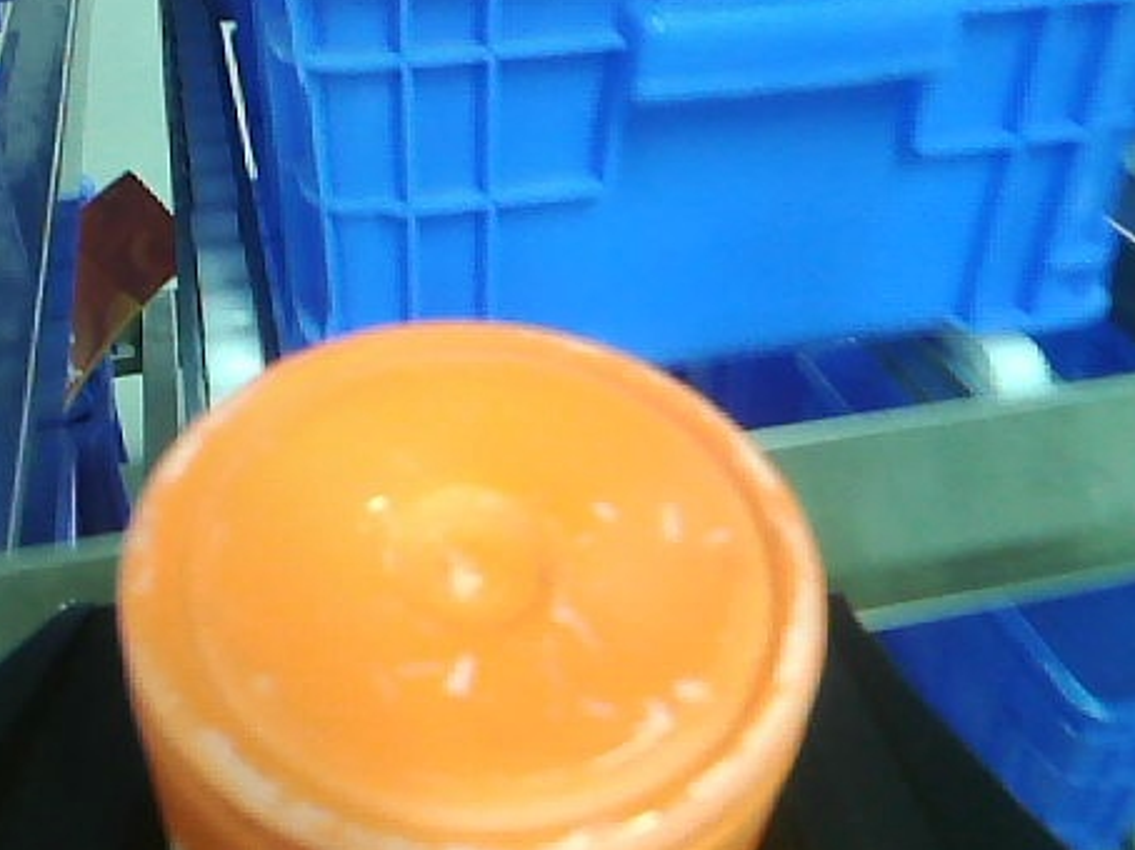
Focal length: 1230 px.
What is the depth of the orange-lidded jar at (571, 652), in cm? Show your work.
Physical size ≈ 4.7 cm
Opposite edges: (123, 652), (826, 652)
Size in pixels = 826 − 123 = 703 px
Distance from the camera = focal length × physical size / size in pixels = 1230 × 4.7 / 703 = 8.2 cm
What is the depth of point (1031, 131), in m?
0.428
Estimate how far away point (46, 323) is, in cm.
46.3
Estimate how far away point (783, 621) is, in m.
0.083
